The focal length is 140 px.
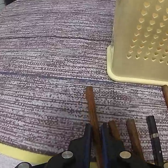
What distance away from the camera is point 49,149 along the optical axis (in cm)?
11.7

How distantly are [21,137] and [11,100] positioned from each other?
0.150ft

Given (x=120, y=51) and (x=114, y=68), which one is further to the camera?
(x=114, y=68)

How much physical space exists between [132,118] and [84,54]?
103 mm

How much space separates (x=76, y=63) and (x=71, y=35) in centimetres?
6.2

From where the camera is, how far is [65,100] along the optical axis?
146 millimetres

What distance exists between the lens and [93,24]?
22.9 centimetres

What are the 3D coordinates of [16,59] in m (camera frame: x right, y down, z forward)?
(-0.093, -0.034, 0.178)

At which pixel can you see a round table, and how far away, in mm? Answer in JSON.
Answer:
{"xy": [31, 48], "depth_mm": 192}

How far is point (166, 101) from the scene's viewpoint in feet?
0.47

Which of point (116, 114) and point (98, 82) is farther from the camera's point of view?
point (98, 82)

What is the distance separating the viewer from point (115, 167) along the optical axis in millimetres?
67

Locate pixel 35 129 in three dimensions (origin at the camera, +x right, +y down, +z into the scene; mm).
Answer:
(-48, 44, 128)

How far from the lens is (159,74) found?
146mm

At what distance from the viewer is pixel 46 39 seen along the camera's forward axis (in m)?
0.20

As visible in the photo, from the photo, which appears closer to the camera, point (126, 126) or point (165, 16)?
point (165, 16)

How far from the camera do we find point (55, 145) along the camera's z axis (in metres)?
0.12

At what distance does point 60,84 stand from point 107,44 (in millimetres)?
93
